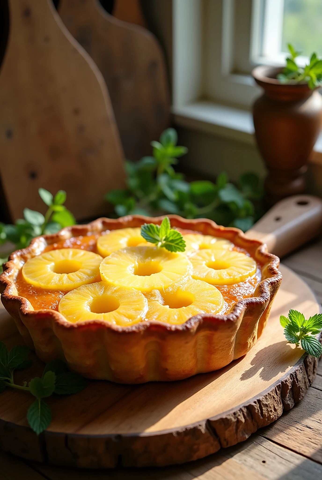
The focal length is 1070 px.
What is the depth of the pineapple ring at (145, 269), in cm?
99.4
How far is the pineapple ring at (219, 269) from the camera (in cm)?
100.8
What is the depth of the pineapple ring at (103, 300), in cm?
95.2
